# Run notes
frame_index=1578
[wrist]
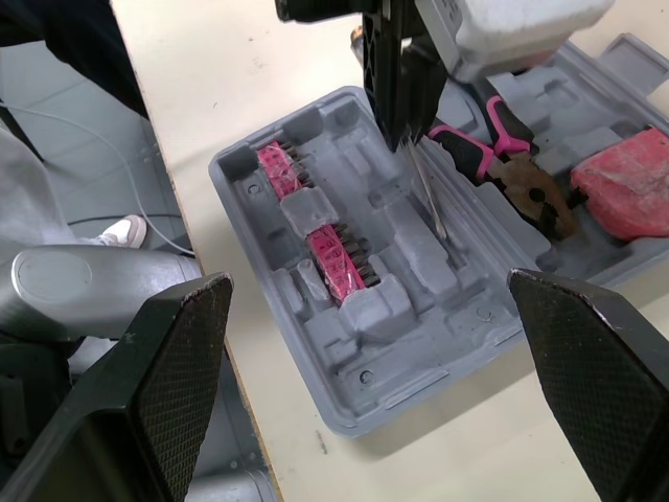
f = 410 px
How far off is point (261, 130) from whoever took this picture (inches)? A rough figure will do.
Looks like 11 inches.
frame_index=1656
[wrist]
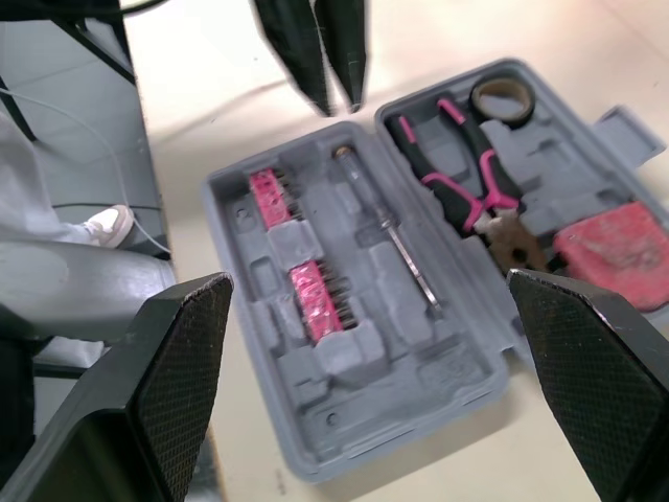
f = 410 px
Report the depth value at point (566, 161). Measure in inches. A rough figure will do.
Depth: 10 inches.
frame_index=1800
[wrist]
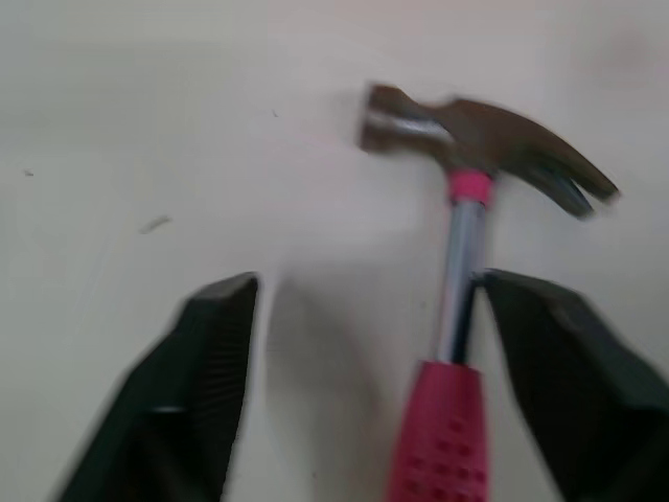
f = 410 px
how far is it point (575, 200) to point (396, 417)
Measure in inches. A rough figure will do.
roughly 3 inches
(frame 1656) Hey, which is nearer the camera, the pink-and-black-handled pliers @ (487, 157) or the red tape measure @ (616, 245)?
The red tape measure, by the look of it.
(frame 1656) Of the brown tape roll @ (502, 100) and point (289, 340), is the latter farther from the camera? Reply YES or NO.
NO
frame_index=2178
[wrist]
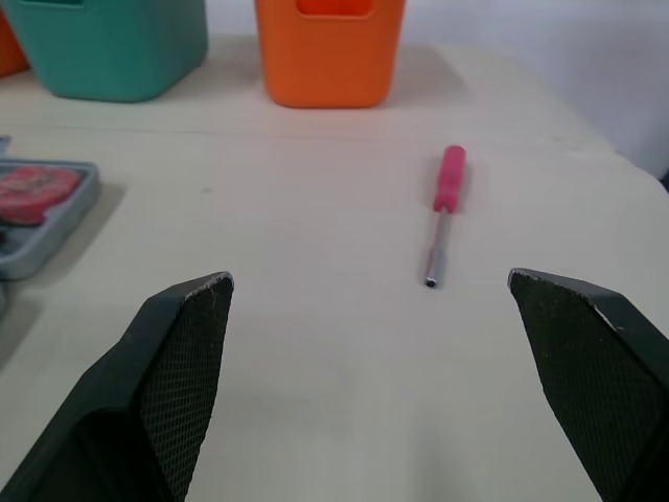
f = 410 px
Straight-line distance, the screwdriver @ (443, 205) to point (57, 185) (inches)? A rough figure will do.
11 inches
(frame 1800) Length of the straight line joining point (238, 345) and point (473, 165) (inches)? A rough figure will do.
Somewhere around 3 inches.
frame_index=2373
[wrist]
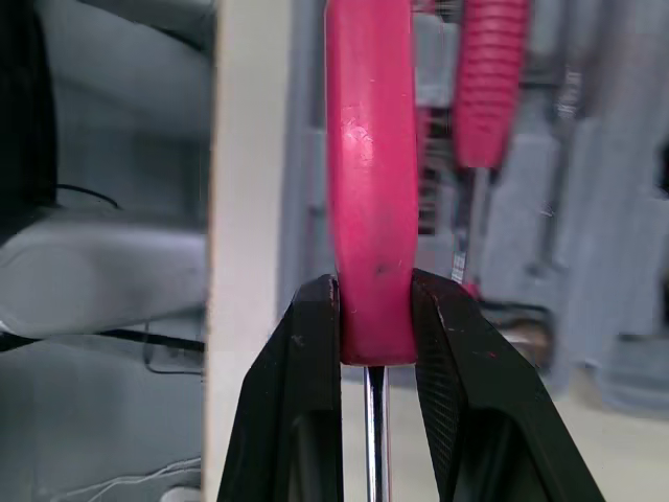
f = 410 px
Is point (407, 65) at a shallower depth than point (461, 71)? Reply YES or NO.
YES
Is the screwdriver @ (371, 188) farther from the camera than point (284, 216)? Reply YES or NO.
NO
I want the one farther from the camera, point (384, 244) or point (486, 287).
Probably point (486, 287).
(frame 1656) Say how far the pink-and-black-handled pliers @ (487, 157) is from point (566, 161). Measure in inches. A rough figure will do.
Roughly 2 inches.
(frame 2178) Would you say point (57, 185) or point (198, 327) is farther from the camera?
Probably point (57, 185).
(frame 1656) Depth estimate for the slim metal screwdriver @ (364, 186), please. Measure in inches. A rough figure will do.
The slim metal screwdriver @ (364, 186) sits about 11 inches away.
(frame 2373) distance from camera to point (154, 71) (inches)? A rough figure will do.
Its depth is about 33 inches.
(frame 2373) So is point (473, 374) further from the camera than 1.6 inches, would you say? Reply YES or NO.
YES
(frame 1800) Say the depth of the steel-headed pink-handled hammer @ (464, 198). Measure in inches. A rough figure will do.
4 inches.
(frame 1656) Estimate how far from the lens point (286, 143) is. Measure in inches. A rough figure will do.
Its depth is about 11 inches.
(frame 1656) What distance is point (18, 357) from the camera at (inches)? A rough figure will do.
The camera is 13 inches from point (18, 357).
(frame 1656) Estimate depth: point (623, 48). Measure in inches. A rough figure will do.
Roughly 12 inches.
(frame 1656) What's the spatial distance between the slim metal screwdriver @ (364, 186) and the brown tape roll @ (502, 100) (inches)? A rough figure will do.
Roughly 5 inches.
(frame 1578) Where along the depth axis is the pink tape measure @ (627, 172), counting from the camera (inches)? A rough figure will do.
Somewhere near 9 inches.
